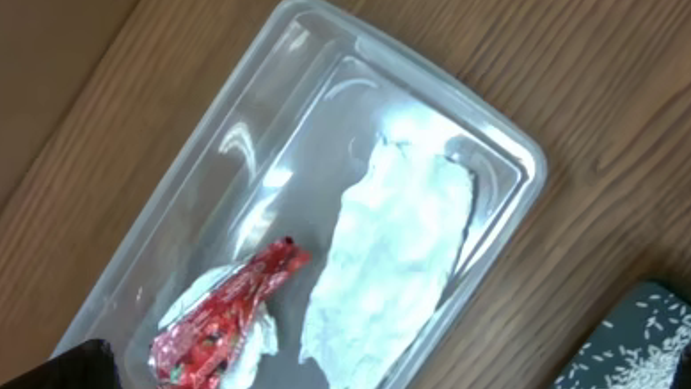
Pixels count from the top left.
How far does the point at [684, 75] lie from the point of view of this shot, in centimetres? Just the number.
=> 35.7
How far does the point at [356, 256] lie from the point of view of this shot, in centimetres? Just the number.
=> 41.6
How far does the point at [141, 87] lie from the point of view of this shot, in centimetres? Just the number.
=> 49.3
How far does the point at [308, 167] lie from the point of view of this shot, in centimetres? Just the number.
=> 44.1
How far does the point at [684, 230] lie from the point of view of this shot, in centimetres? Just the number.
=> 35.8
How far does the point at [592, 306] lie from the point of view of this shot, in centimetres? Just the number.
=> 37.6
